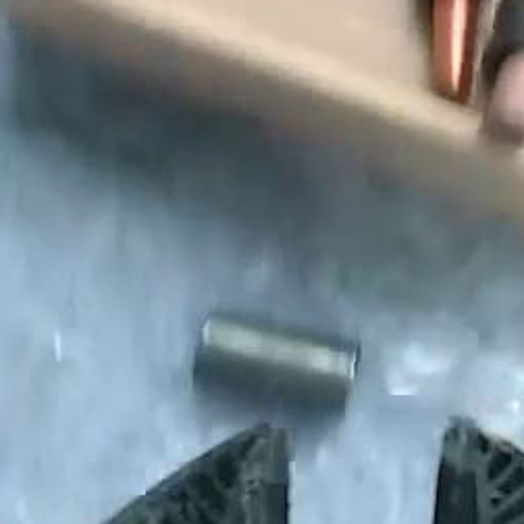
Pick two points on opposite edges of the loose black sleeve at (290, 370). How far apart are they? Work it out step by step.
Real size ≈ 3.5 cm
Opposite edges: (196, 346), (353, 386)
Size in the image = √((353 - 196)² + (386 - 346)²) = 162 px
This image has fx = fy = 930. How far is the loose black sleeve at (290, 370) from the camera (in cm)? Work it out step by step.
Depth = focal length · real size / size in the image = 930 · 3.5 / 162 = 20.1 cm
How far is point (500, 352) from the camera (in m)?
0.216
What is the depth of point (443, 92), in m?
0.219
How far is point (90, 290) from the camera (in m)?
0.214
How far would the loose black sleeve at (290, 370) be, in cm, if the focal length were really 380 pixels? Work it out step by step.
Depth = focal length · real size / size in the image = 380 · 3.5 / 162 = 8.2 cm
